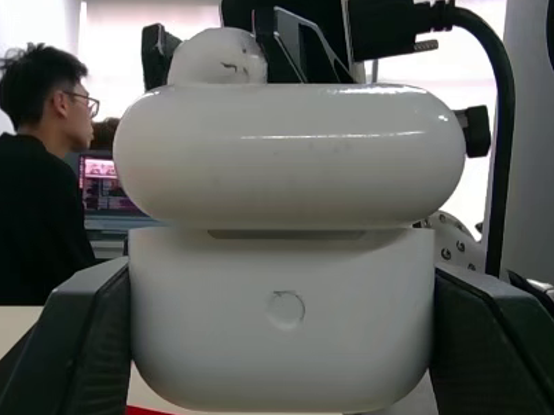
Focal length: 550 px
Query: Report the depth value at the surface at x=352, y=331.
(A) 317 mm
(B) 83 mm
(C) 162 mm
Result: B
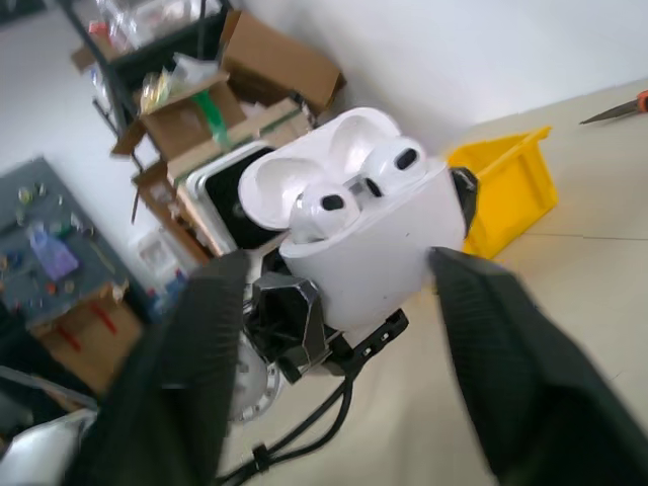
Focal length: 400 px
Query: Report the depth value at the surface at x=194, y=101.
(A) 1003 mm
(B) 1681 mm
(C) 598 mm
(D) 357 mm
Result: A
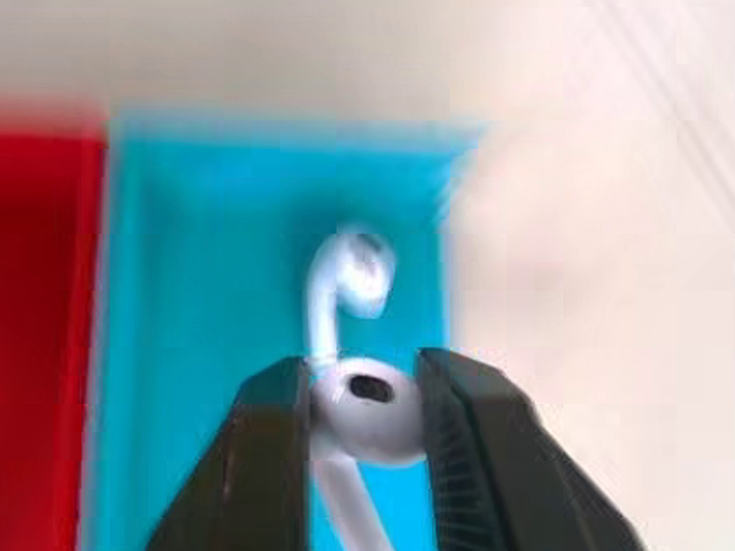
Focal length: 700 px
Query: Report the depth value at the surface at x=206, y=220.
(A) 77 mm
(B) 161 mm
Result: B
